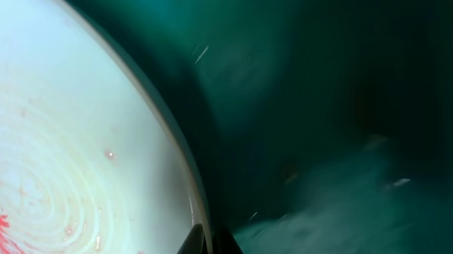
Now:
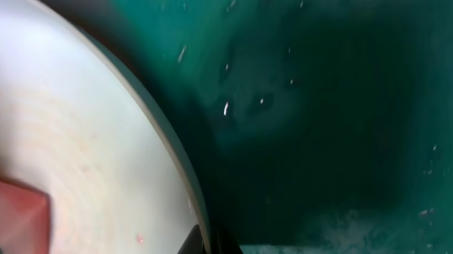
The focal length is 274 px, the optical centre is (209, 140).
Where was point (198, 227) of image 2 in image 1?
on the gripper
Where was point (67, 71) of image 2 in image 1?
out of view
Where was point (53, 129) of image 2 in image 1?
out of view
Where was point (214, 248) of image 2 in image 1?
on the gripper
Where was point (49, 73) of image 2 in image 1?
out of view
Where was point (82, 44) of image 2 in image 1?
out of view
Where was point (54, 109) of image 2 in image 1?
out of view
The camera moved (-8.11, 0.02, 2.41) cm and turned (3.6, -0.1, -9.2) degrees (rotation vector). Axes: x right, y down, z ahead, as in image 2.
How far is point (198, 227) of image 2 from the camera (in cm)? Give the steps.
In image 1: it moves with the camera, so can't triangulate
Depth ≈ 8.8 cm
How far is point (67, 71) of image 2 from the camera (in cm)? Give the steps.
In image 1: out of view, so can't triangulate
Depth ≈ 10.2 cm
